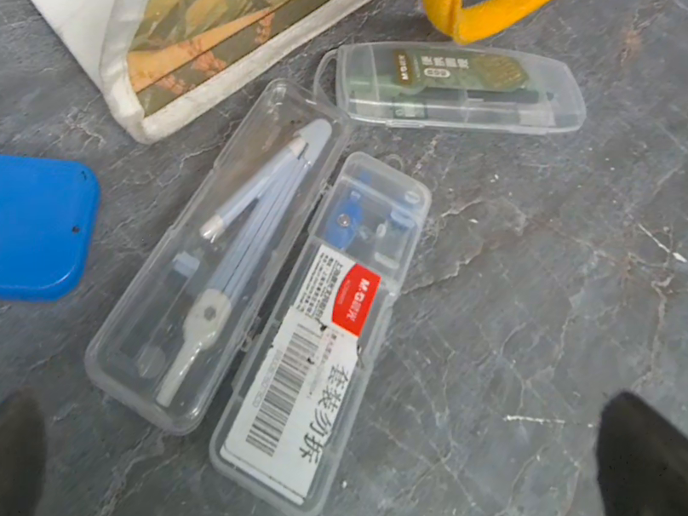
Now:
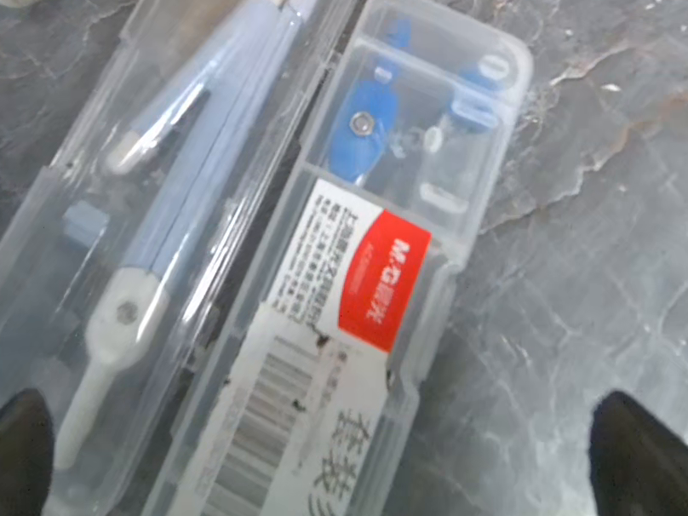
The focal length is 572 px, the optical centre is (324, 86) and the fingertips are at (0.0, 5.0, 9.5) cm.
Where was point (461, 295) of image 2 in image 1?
[395, 324]
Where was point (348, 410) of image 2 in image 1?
[336, 365]
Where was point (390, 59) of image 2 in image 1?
[359, 188]
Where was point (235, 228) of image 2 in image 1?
[270, 274]
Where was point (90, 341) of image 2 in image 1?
[186, 331]
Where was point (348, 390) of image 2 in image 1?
[337, 354]
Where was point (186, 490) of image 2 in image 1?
[247, 404]
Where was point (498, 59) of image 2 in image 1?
[414, 193]
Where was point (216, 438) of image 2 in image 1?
[264, 376]
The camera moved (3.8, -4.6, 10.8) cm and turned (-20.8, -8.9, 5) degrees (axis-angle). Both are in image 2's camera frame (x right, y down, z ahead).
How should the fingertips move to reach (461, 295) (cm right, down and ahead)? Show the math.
Same point in image 1: (395, 324)
Lens distortion: small
Without the rotation = (395, 324) rotated by (20.8, 8.9, -5) degrees = (490, 97)
Disparity in y = 97 - 295 = -198 px
Pixels from centre = 97 - 86 = 11 px
Depth = (focal length * move down - pixels from centre * move ahead) / disparity = (572 * (-4.6) - 11 * 10.8) / (-198) = (-2631.2 - 118.8) / (-198) = -2750 / (-198) = 13.9 cm
Right of the camera ≈ 3.3 cm
Down from the camera ≈ 4.8 cm
Offset = (right, down, depth) - fingertips = (3.3, 4.8, 13.9) - (0.0, 5.0, 9.5) = (3.3, -0.2, 4.4) cm
If I closed now, would that point be between the fingertips? no
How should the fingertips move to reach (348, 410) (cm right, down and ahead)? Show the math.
Same point in image 1: (336, 365)
Lens distortion: small
Without the rotation = (336, 365) rotated by (20.8, 8.9, -5) degrees = (435, 135)
Disparity in y = 135 - 410 = -275 px
Pixels from centre = 135 - 86 = 49 px
Depth = (focal length * move down - pixels from centre * move ahead) / disparity = (572 * (-4.6) - 49 * 10.8) / (-275) = (-2631.2 - 529.2) / (-275) = -3160.4 / (-275) = 11.5 cm
Right of the camera ≈ 0.5 cm
Down from the camera ≈ 6.1 cm
Offset = (right, down, depth) - fingertips = (0.5, 6.1, 11.5) - (0.0, 5.0, 9.5) = (0.5, 1.1, 2.0) cm
If I closed now, would that point be between the fingertips? no
